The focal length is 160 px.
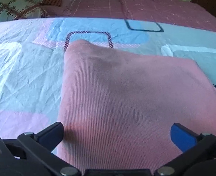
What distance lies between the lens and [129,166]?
0.129m

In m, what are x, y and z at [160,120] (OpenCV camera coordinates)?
(0.058, 0.037, 0.176)

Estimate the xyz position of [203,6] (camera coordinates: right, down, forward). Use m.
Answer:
(1.898, -1.645, 2.603)

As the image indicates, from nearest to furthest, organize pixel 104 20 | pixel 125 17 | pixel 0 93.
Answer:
pixel 0 93 < pixel 104 20 < pixel 125 17

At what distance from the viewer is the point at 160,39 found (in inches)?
15.35

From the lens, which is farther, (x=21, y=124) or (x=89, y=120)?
(x=21, y=124)

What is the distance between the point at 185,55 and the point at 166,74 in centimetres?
14.7

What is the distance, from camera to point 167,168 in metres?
0.060

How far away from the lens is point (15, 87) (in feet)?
0.802

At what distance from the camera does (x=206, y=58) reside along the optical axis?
34.9cm

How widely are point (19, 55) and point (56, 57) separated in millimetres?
85

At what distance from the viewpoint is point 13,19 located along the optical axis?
815 millimetres

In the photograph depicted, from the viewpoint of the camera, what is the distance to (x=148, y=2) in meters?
1.367

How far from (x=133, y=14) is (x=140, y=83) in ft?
3.626

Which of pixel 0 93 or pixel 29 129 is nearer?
pixel 29 129

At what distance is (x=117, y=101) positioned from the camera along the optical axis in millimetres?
177

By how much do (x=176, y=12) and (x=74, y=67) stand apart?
1384 millimetres
